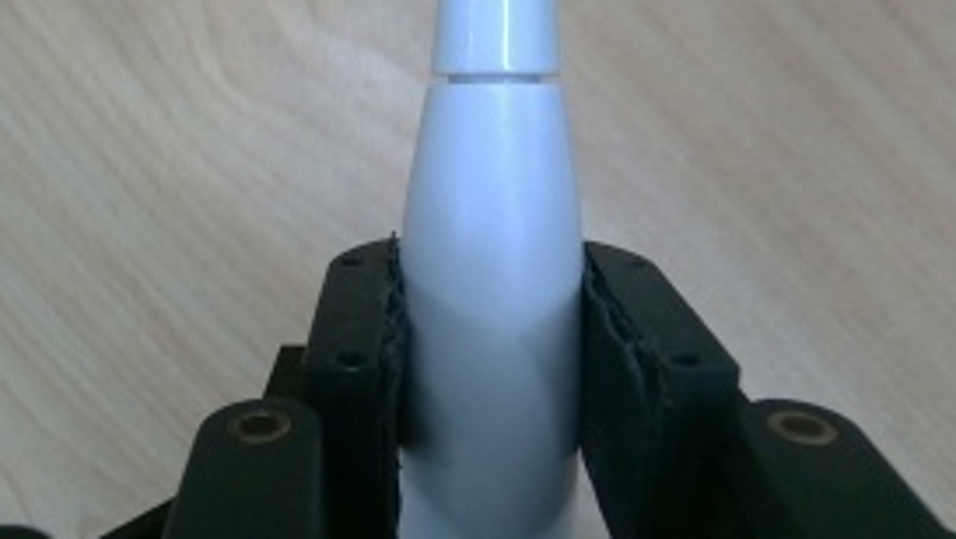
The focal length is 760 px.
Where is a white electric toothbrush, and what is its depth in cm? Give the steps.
Location: (492, 239)
Edge pixels: (403, 254), (578, 257)
Span in the image = sqrt((578 - 403)^2 + (257 - 254)^2) = 175 px
Physical span: about 2.1 cm
Distance from the camera = focal length * physical span / span in the image = 760 * 2.1 / 175 = 9.1 cm
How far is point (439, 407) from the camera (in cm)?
9.1
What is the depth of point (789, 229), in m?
0.176
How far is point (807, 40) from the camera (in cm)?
18.1
